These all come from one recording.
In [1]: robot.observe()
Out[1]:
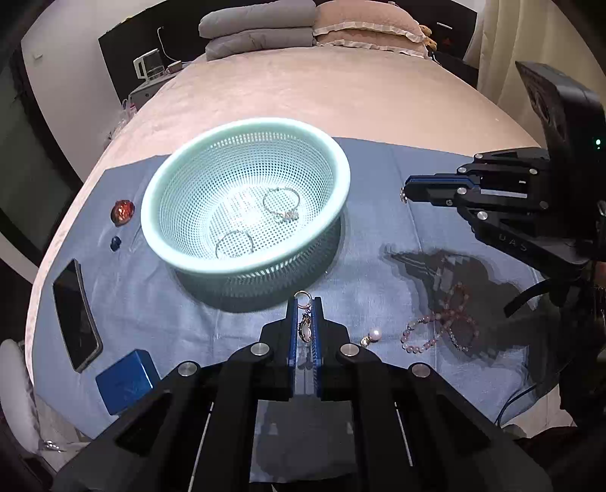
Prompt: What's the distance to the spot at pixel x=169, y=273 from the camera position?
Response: 233 mm

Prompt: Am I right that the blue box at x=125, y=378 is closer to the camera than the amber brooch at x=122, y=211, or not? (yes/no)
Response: yes

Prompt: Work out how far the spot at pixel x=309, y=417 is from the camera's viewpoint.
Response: 161 mm

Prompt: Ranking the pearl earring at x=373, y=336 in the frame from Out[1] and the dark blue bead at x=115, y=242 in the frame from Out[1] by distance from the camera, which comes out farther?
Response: the dark blue bead

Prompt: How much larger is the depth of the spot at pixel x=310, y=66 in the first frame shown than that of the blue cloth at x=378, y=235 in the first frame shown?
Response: 375 mm

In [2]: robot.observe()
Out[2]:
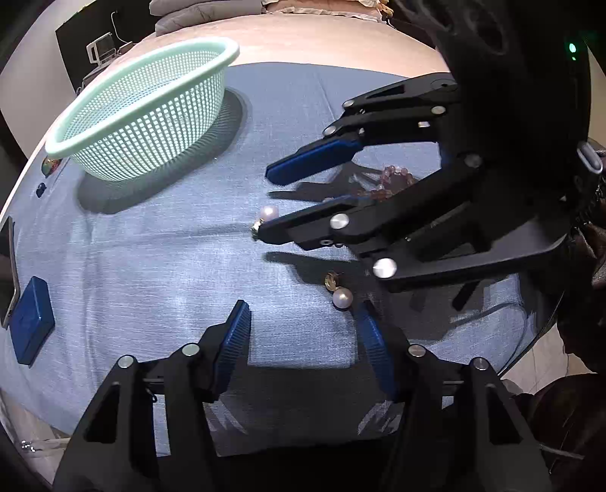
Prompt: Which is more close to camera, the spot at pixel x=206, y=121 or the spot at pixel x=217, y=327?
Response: the spot at pixel x=217, y=327

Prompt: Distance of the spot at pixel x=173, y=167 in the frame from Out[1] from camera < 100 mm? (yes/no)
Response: no

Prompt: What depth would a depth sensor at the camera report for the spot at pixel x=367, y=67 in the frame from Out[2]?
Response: 300 mm

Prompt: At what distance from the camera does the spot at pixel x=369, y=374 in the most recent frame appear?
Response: 113 mm

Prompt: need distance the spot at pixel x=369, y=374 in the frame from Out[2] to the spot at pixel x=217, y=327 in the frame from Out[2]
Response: 86 mm

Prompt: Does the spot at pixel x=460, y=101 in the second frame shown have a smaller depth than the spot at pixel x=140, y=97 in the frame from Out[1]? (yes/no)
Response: yes

